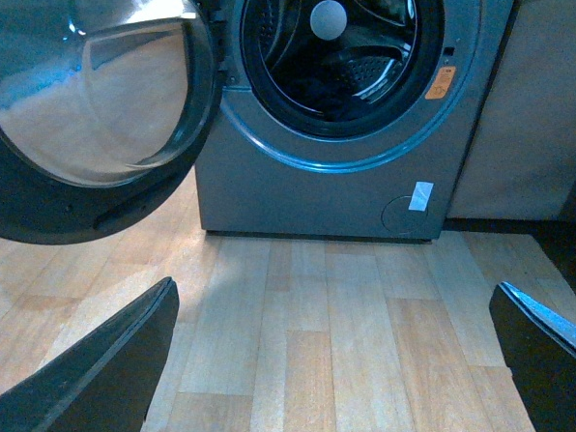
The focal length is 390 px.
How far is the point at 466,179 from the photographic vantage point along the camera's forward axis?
999mm

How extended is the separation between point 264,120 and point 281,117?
39 millimetres

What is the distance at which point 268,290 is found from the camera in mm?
874

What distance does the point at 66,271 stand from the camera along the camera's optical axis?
89.6 cm

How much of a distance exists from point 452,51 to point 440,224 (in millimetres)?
440

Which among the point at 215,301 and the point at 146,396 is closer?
the point at 146,396

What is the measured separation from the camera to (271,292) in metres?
0.872

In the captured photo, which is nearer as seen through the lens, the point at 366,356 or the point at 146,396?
the point at 146,396

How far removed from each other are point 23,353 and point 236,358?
15.92 inches

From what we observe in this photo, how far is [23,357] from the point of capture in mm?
723

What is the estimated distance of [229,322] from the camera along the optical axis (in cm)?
79.7

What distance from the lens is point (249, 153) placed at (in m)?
0.897

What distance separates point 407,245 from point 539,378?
99.7 cm

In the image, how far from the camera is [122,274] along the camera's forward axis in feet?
2.938

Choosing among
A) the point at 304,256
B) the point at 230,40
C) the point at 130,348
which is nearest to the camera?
the point at 130,348

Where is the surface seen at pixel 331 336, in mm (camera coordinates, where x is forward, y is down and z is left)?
(775, 244, -89)

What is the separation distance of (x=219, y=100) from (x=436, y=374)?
68.3 centimetres

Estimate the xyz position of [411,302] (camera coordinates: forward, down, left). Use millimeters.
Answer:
(866, 195, -280)

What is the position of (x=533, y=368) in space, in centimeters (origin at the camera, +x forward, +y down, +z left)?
(8.3, 3.4, -5.5)

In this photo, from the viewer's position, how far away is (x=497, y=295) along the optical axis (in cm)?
9.8

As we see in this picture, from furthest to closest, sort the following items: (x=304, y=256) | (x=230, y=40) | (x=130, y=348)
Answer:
(x=304, y=256)
(x=230, y=40)
(x=130, y=348)

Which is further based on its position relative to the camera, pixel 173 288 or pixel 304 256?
pixel 304 256

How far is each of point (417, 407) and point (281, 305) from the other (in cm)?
32.9
